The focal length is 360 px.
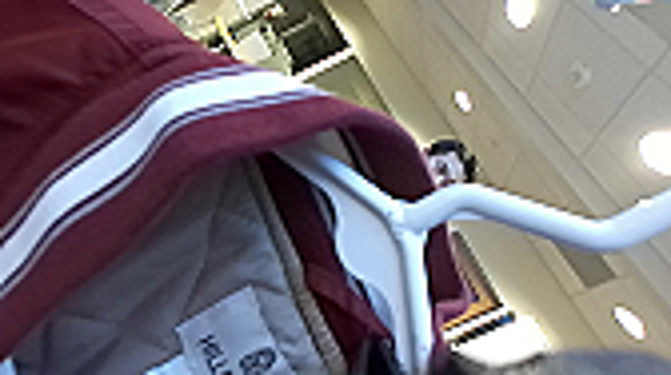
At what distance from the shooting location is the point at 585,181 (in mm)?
2353

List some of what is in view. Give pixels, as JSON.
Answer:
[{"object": "hanger", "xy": [401, 225]}]
